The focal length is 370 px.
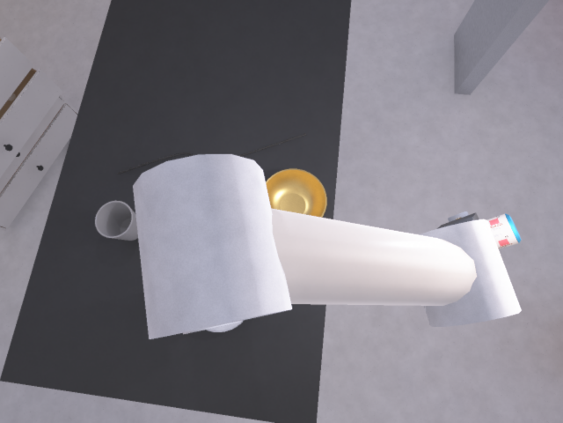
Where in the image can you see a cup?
(117, 221)

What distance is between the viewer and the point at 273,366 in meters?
0.763

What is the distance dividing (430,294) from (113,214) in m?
0.683

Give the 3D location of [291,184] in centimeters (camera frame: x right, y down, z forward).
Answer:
(2.3, -6.2, 85.7)

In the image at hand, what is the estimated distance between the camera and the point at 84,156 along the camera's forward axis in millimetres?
898

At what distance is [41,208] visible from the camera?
1.835 m

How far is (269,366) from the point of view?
76.4 centimetres

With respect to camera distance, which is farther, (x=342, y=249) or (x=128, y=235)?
(x=128, y=235)

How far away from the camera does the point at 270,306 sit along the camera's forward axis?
0.230m

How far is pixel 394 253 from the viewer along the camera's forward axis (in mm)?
339

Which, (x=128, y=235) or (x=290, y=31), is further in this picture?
(x=290, y=31)

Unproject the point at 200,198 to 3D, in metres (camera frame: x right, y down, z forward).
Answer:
(-0.052, -0.008, 0.233)

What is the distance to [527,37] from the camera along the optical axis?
6.753 feet

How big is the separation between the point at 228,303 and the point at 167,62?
918 millimetres

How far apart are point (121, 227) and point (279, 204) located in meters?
0.371

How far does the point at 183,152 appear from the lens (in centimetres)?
89.1

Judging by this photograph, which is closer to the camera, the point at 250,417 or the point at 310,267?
the point at 310,267

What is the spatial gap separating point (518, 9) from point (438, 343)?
1387 mm

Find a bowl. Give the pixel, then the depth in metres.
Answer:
[296,192], 0.860 metres
